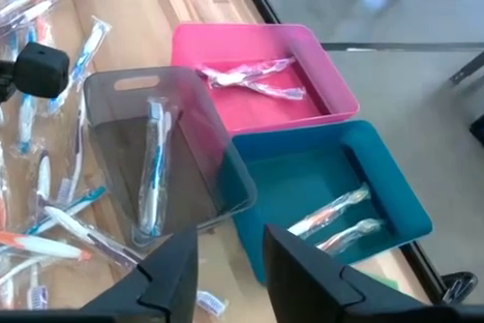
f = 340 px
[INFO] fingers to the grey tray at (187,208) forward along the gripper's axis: 28 cm
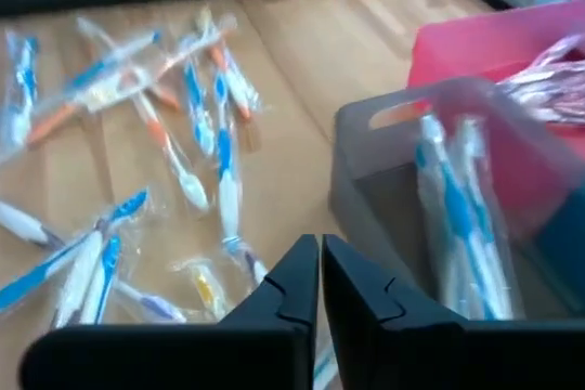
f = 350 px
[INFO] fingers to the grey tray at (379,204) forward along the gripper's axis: 17 cm
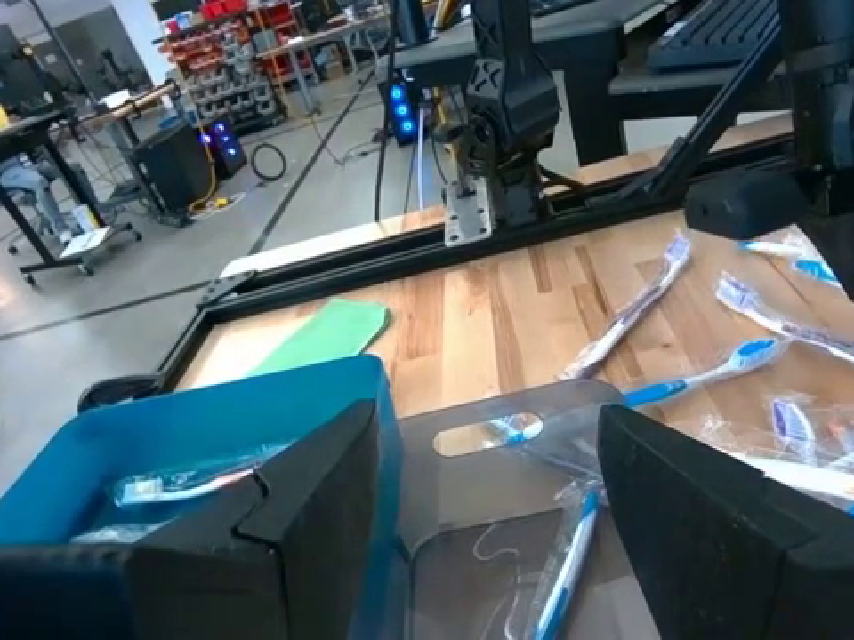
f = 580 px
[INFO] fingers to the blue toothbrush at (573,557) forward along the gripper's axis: 13 cm
